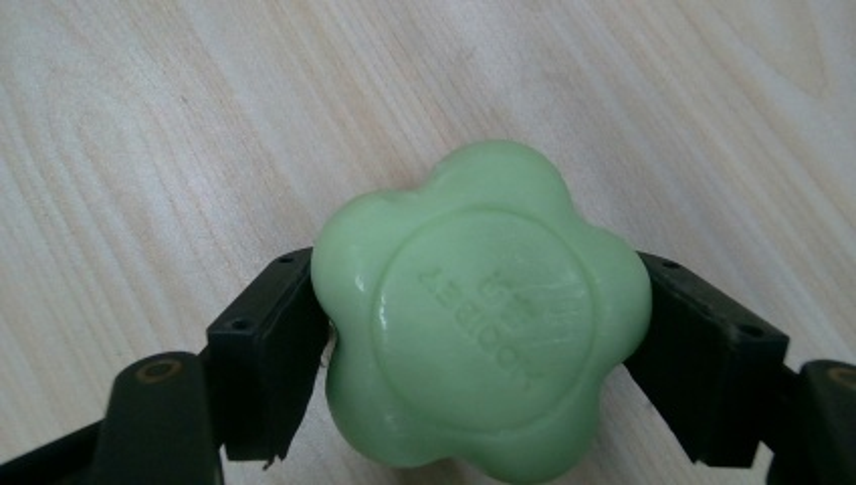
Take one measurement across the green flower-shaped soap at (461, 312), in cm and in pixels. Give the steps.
Real size ≈ 5.2 cm
Endpoints: (328, 312), (649, 312)
Size in the image = 649 − 328 = 321 px
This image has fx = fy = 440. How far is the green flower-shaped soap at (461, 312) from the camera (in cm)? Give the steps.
Depth = focal length × real size / size in the image = 440 × 5.2 / 321 = 7.1 cm
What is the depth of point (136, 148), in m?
0.11
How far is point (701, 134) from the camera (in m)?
0.12
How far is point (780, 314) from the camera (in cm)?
11.4
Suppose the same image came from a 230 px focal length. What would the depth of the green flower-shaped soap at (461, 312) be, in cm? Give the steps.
Depth = focal length × real size / size in the image = 230 × 5.2 / 321 = 3.7 cm
